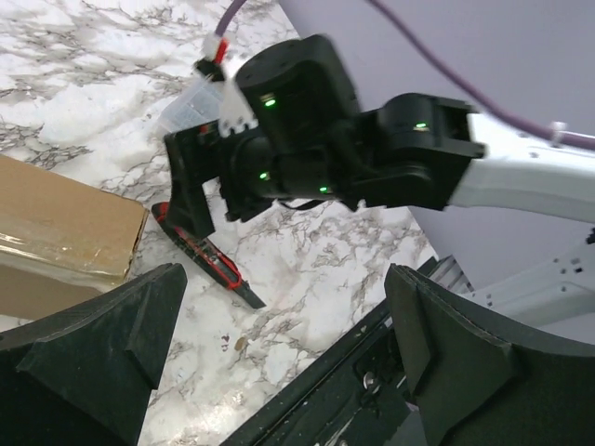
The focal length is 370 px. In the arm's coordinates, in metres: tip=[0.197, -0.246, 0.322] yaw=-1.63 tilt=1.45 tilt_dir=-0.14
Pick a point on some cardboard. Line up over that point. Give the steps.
Cardboard: pixel (71, 234)
Going straight down, the gripper lands at: (125, 379)
Gap right in the picture ≈ -0.082 m
Gap up in the picture ≈ 0.053 m
Picture right, in the arm's axes = (cos(yaw), sin(yaw)) = (cos(-1.63), sin(-1.63)) = (-0.059, -0.998)
Picture up, in the arm's axes = (-sin(yaw), cos(yaw)) = (0.998, -0.059)
Move = gap right * picture right + gap up * picture up = -0.082 * (-0.059, -0.998) + 0.053 * (0.998, -0.059) = (0.058, 0.079) m
New position = tip + move = (0.197, -0.246) + (0.058, 0.079) = (0.255, -0.167) m
Length of the move = sqrt(0.058^2 + 0.079^2) = 0.098 m
Already lined up (within 0.02 m)? 0.098 >= 0.02, so no
